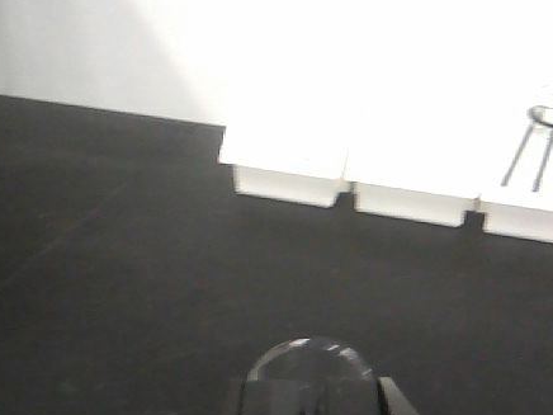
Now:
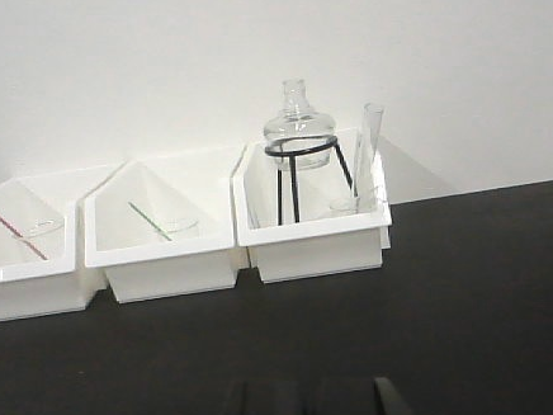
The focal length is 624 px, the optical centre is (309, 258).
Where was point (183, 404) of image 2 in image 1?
[418, 333]
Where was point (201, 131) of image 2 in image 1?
[459, 62]
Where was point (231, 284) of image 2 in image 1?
[456, 224]
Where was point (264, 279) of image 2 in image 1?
[486, 229]
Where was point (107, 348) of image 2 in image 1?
[351, 255]
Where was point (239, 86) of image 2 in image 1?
[512, 30]
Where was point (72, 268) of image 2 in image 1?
[335, 178]
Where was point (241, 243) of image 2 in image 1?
[482, 198]
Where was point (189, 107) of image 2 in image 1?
[457, 37]
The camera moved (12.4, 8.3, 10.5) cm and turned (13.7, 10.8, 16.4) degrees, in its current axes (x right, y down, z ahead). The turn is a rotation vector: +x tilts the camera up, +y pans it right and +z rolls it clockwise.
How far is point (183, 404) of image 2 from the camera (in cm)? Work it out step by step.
Same point in image 1: (418, 333)
Lens distortion: small
With the camera's turn undone = (418, 333) rotated by (-13.7, -10.8, -16.4) degrees = (342, 468)
Disparity in x = 342 - 183 = 159 px
Pixels from centre = 342 - 309 = 33 px
Depth = (focal length * move right - pixels from centre * move ahead) / disparity = (624 * 12.4 - 33 * 10.5) / 159 = (7737.6 - 346.5) / 159 = 7391.1 / 159 = 46.5 cm
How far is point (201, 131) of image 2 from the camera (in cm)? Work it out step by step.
Same point in image 1: (459, 62)
Lens distortion: small
With the camera's turn undone = (459, 62) rotated by (-13.7, -10.8, -16.4) degrees = (299, 203)
Disparity in x = 299 - 201 = 98 px
Pixels from centre = 299 - 309 = -10 px
Depth = (focal length * move right - pixels from centre * move ahead) / disparity = (624 * 12.4 - (-10) * 10.5) / 98 = (7737.6 - (-105)) / 98 = 7842.6 / 98 = 80.0 cm
